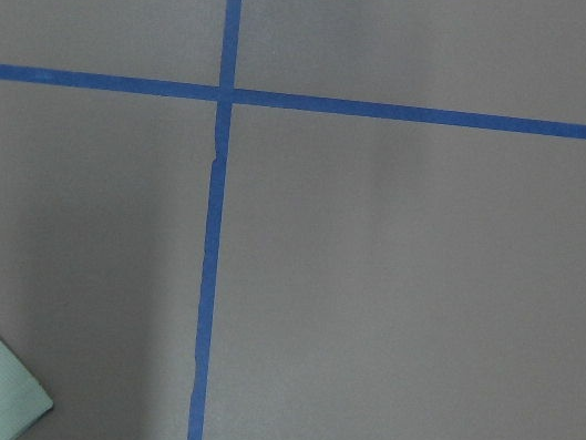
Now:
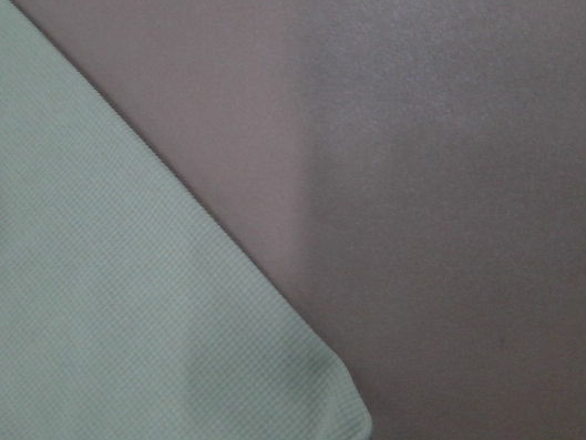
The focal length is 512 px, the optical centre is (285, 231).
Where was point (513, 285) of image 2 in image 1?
[75, 279]
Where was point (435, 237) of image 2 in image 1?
[38, 252]
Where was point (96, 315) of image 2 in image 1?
out of view
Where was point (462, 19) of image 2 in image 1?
[62, 131]
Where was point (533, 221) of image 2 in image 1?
[88, 247]
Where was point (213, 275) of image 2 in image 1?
out of view
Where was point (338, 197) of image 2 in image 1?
out of view
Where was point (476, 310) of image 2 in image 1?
[56, 291]
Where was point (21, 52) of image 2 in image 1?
out of view
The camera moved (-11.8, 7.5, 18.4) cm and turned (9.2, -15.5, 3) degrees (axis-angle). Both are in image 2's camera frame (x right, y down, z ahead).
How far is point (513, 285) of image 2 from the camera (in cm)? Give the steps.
Same point in image 1: (75, 279)
Lens distortion: small
With the camera's turn undone = (75, 279) rotated by (-9.2, 15.5, -3) degrees = (225, 365)
Disparity in x = 225 - 513 = -288 px
Pixels from centre = 225 - 285 = -60 px
Depth = (focal length * move right - pixels from centre * move ahead) / disparity = (512 * (-11.8) - (-60) * 18.4) / (-288) = (-6041.6 - (-1104)) / (-288) = -4937.6 / (-288) = 17.1 cm
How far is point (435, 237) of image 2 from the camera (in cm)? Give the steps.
Same point in image 1: (38, 252)
Lens distortion: small
With the camera's turn undone = (38, 252) rotated by (-9.2, 15.5, -3) degrees = (193, 339)
Disparity in x = 193 - 435 = -242 px
Pixels from centre = 193 - 285 = -92 px
Depth = (focal length * move right - pixels from centre * move ahead) / disparity = (512 * (-11.8) - (-92) * 18.4) / (-242) = (-6041.6 - (-1692.8)) / (-242) = -4348.8 / (-242) = 18.0 cm
